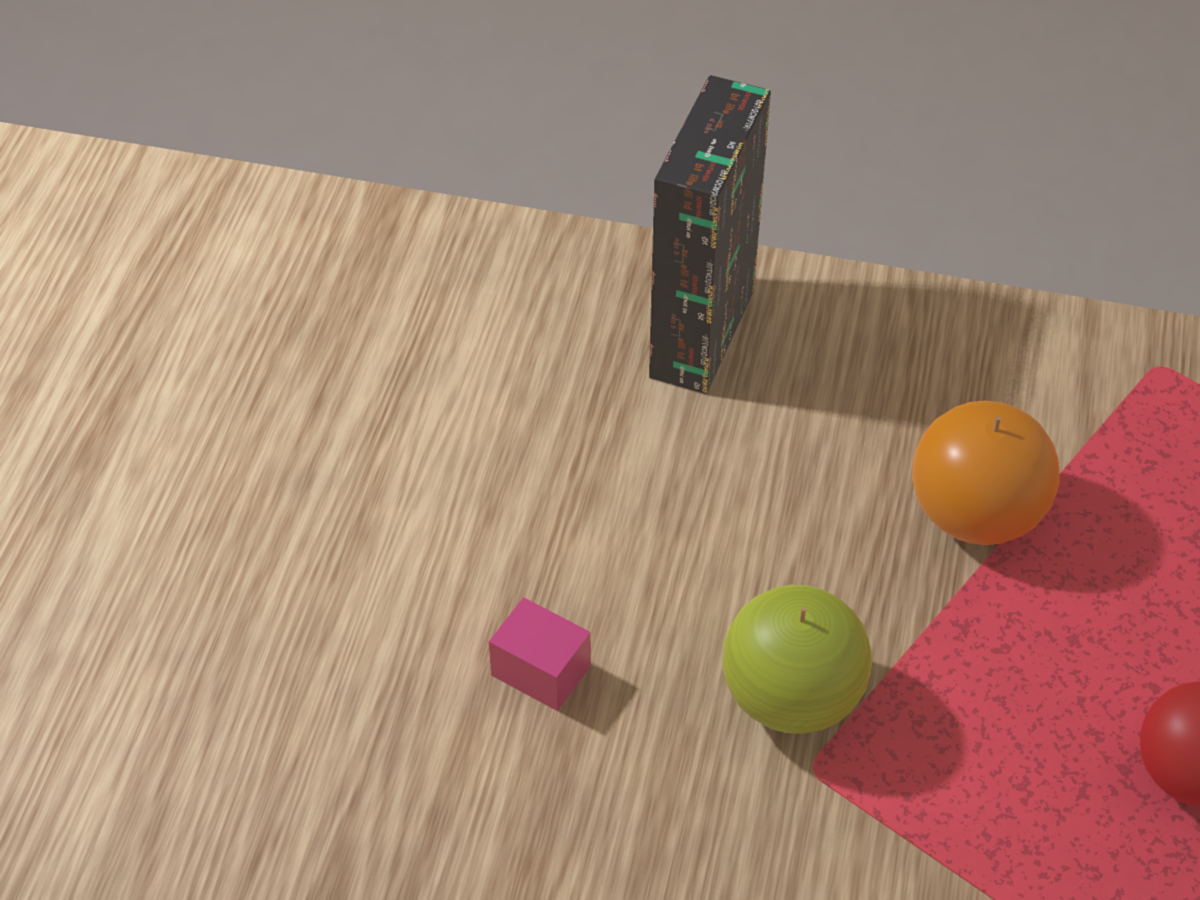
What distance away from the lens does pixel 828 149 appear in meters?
2.65

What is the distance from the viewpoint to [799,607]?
102.3 cm

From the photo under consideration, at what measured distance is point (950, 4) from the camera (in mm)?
2839

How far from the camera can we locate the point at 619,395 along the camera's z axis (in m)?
1.21

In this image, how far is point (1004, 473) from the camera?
3.547 ft

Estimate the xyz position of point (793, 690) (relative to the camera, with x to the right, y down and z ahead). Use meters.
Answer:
(0.097, 0.120, 1.009)

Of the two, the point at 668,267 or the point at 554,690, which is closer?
the point at 554,690

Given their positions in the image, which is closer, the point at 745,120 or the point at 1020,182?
the point at 745,120

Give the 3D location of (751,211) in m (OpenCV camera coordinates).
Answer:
(0.088, -0.139, 1.178)

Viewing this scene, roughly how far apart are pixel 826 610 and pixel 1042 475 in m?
0.15

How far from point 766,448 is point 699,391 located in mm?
57

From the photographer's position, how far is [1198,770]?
3.256 feet

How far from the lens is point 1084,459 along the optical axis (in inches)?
46.19

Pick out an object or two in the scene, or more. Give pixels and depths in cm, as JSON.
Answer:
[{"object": "box", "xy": [707, 232], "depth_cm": 110.2}]

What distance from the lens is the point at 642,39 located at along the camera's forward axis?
2792mm

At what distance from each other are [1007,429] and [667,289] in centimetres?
20.7

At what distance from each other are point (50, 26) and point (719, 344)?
1889mm
